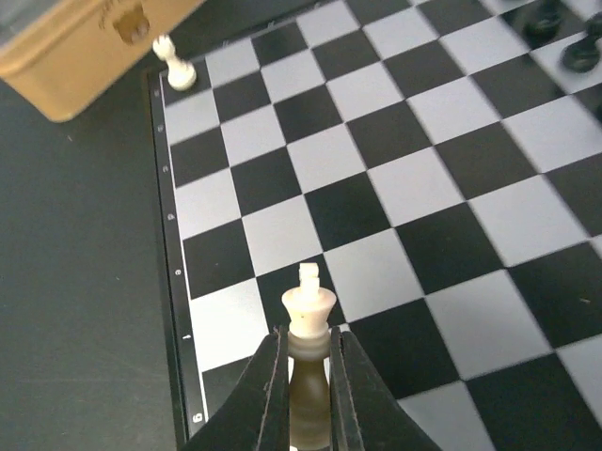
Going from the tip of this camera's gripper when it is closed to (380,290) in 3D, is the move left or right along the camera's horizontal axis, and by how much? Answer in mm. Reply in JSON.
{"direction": "right", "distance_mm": 30}

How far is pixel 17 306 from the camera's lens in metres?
0.21

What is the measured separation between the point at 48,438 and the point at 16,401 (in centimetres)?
2.9

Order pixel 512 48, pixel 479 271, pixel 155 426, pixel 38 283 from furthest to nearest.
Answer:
1. pixel 38 283
2. pixel 512 48
3. pixel 155 426
4. pixel 479 271

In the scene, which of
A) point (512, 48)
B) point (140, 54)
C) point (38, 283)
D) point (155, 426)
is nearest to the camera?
point (155, 426)

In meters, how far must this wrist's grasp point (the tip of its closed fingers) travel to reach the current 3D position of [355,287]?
0.06

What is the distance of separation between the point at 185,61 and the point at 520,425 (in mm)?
257

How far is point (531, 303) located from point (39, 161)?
1.005 ft

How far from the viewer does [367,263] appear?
152mm

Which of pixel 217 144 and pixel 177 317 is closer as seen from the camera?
pixel 177 317

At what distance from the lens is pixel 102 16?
0.809ft

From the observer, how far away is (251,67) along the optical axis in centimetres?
22.1

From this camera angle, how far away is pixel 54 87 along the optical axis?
0.25m

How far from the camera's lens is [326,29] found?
0.722ft

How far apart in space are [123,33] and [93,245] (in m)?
0.16

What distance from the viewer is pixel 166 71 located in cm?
24.0

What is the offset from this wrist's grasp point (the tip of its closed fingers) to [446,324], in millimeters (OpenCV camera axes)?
(52, 3, 40)

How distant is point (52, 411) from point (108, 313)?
0.05 m

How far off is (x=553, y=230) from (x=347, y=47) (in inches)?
5.62

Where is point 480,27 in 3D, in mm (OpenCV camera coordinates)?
(96, -105, 192)

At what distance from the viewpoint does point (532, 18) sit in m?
0.18

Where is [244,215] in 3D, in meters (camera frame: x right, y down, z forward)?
(-0.025, -0.005, 0.177)

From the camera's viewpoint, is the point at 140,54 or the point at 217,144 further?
the point at 140,54

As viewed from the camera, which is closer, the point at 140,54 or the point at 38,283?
the point at 38,283

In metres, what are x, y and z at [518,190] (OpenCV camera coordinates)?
(0.091, -0.015, 0.150)

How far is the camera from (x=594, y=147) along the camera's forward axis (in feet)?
0.49

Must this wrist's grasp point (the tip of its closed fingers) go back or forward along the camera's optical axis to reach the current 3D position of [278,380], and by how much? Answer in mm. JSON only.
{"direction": "back", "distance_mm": 28}
